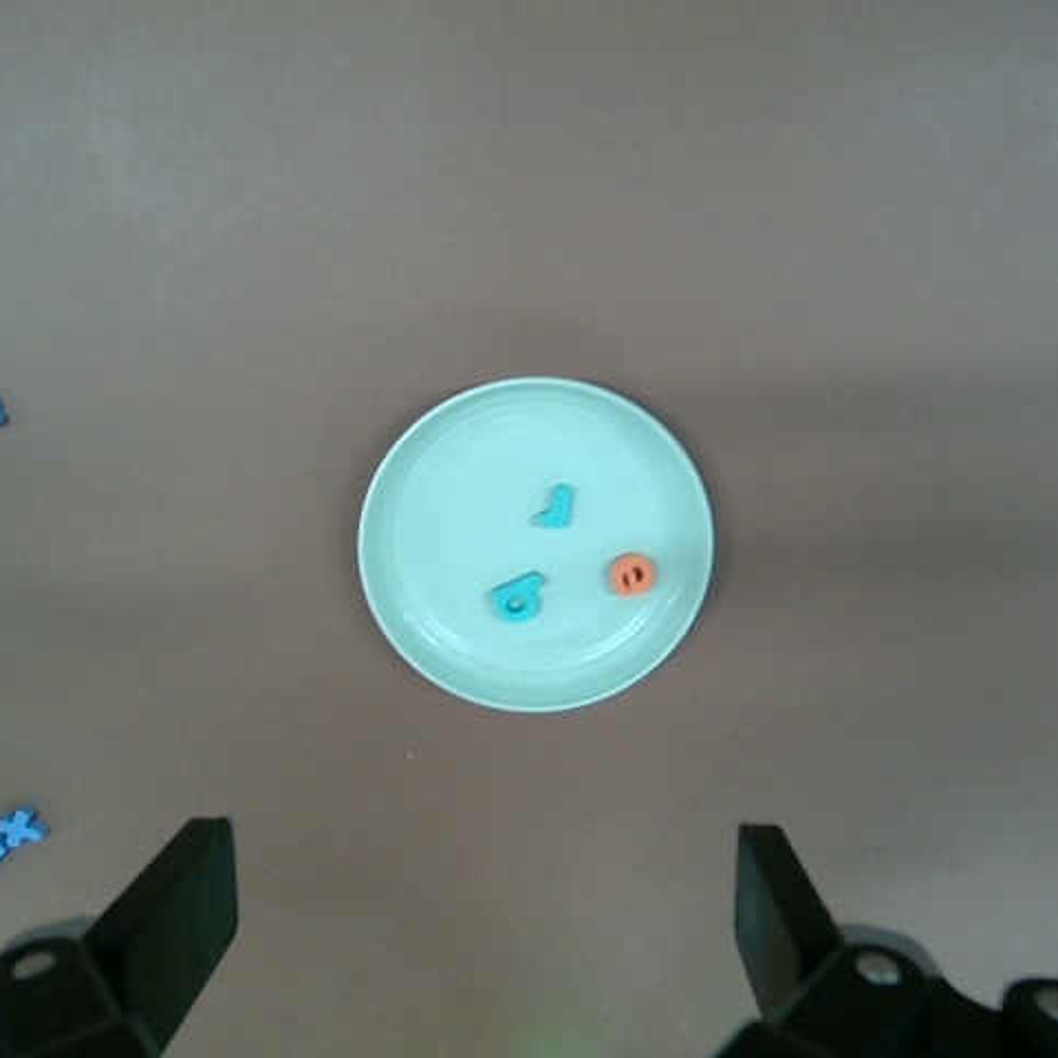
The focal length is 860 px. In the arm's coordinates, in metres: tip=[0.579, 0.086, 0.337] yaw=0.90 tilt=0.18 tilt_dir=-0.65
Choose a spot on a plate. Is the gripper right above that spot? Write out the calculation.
Plate: at (508, 505)
Spot straight below the gripper: (522, 467)
Offset right in the image ≈ -0.009 m
Offset up in the image ≈ -0.022 m
Image right, in the arm's axes = (cos(yaw), sin(yaw)) = (cos(0.90), sin(0.90)) = (0.622, 0.783)
Image up, in the arm's axes = (-sin(yaw), cos(yaw)) = (-0.783, 0.622)
Move = offset right · image right + offset up · image up = -0.009 · (0.622, 0.783) + (-0.022) · (-0.783, 0.622) = (0.012, -0.021) m
Goal = tip + move = (0.579, 0.086) + (0.012, -0.021) = (0.591, 0.065) m
Distance to move = √(0.012² + (-0.021)²) = 0.024 m
Lined up (within 0.02 m)? 0.024 ≥ 0.02, so no
